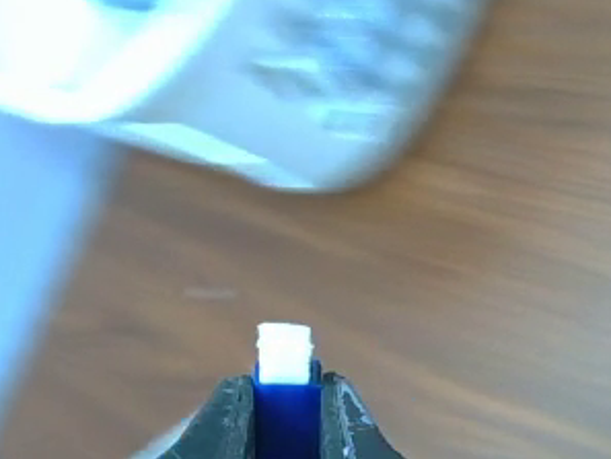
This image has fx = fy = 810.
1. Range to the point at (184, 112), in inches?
14.8 inches
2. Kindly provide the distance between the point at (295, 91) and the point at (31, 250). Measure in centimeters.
40.6 centimeters
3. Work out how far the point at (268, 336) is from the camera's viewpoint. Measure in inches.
5.4 inches
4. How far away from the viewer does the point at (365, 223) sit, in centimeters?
46.2 centimeters
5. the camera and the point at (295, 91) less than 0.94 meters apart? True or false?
true
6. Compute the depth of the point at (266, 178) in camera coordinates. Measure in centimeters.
45.7 centimeters
